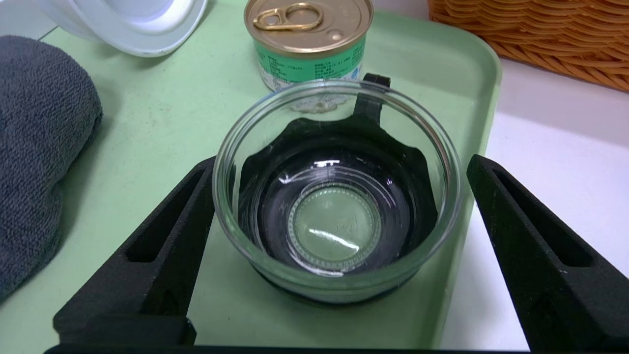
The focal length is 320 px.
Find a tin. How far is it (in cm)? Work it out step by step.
Location: (309, 41)
Opposite edges: (254, 45), (364, 45)
Span in pixels = 364 - 254 = 110 px
True span ~ 5.5 cm
Distance = focal length * true span / span in pixels = 320 * 5.5 / 110 = 16.0 cm
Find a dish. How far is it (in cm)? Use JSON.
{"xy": [336, 196], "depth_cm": 14.0}
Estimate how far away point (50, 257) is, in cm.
14.1
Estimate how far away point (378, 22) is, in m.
0.210
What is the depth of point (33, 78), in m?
0.133
